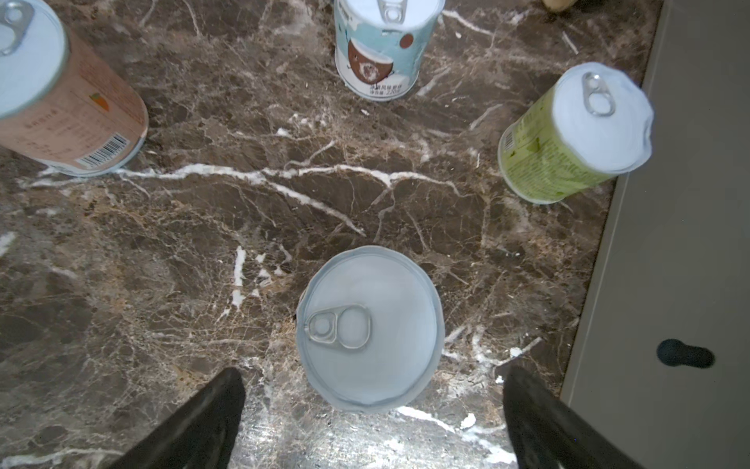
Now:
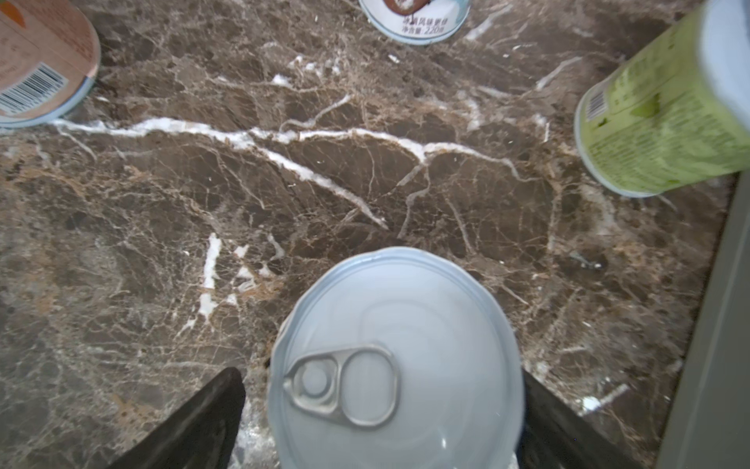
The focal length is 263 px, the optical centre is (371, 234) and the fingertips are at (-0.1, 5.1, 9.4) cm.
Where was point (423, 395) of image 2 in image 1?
[386, 330]
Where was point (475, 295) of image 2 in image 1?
[416, 272]
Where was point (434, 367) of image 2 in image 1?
[392, 314]
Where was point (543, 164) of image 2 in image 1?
[476, 183]
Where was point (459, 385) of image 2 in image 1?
[407, 323]
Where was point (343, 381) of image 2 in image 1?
[338, 325]
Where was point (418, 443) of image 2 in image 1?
[383, 357]
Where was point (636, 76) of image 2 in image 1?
[528, 124]
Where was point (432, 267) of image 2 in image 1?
[391, 257]
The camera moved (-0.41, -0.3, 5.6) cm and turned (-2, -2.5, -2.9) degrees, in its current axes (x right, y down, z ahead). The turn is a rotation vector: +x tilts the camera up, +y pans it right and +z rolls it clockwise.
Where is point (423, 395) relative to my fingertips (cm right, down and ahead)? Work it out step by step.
In image 1: (386, 330)
Lens distortion: small
Without the rotation = (386, 330) rotated by (2, 2.5, 2.9) degrees = (393, 321)
Parallax in y = 321 - 395 = -74 px
Pixels from centre = 321 - 234 = 87 px
Depth = (focal length · move down - pixels from centre · move ahead) / parallax = (263 · (-0.3) - 87 · 5.6) / (-74) = (-78.9 - 487.2) / (-74) = -566.1 / (-74) = 7.7 cm
Right of the camera ≈ 1.5 cm
Down from the camera ≈ 4.4 cm
From the fingertips = (right, down, depth) - fingertips = (1.5, 4.4, 7.7) - (-0.1, 5.1, 9.4) = (1.6, -0.7, -1.7) cm
Between the fingers? maybe
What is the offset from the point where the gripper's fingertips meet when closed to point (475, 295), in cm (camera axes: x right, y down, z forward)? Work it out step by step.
In image 1: (416, 272)
Lens distortion: small
Without the rotation = (416, 272) rotated by (2, 2.5, 2.9) degrees = (426, 265)
Parallax in x = 426 - 475 = -49 px
Pixels from centre = 426 - 371 = 55 px
Depth = (focal length · move right - pixels from centre · move ahead) / parallax = (263 · (-0.41) - 55 · 5.6) / (-49) = (-107.83 - 308) / (-49) = -415.83 / (-49) = 8.5 cm
Right of the camera ≈ 3.4 cm
Down from the camera ≈ 1.8 cm
From the fingertips = (right, down, depth) - fingertips = (3.4, 1.8, 8.5) - (-0.1, 5.1, 9.4) = (3.5, -3.3, -0.9) cm
Between the fingers? no
